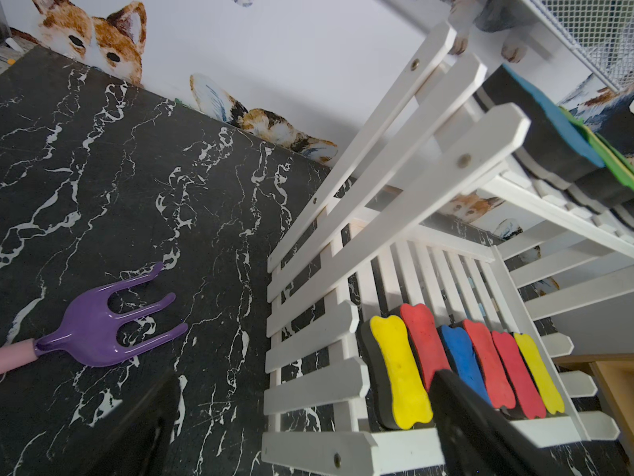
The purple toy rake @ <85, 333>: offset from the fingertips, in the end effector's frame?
19.4cm to the left; 9.2cm down; 11.0cm forward
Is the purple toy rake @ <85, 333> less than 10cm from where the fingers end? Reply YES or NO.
NO
